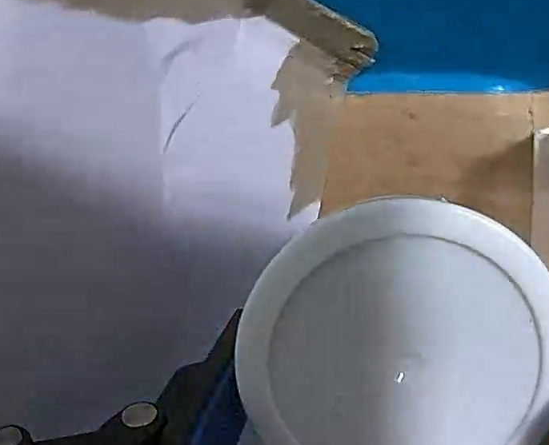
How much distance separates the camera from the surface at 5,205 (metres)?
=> 0.088 m
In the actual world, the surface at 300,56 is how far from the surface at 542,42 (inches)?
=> 3.0 in
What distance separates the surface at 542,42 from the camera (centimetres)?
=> 12.6 cm
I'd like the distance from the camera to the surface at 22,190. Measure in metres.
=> 0.092 m
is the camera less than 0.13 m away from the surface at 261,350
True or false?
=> true
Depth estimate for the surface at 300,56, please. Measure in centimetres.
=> 14.5 cm
